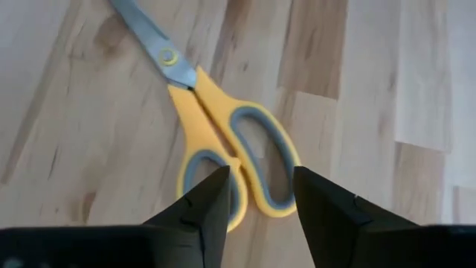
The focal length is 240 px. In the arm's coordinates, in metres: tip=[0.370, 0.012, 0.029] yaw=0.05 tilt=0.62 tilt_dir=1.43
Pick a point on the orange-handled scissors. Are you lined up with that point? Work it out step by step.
Orange-handled scissors: at (222, 155)
Where the gripper would land if it went straight down: (254, 178)
Offset right in the picture ≈ -0.018 m
Offset up in the picture ≈ 0.012 m
Picture right, in the arm's axes = (cos(yaw), sin(yaw)) = (cos(0.05), sin(0.05)) = (0.999, 0.050)
Picture up, in the arm's axes = (-sin(yaw), cos(yaw)) = (-0.050, 0.999)
Move = offset right × picture right + offset up × picture up = -0.018 × (0.999, 0.050) + 0.012 × (-0.050, 0.999) = (-0.019, 0.011) m
Target = tip + move = (0.370, 0.012) + (-0.019, 0.011) = (0.351, 0.023) m
Length of the move = √((-0.019)² + 0.011²) = 0.022 m
Lined up (within 0.02 m)? 0.022 ≥ 0.02, so no
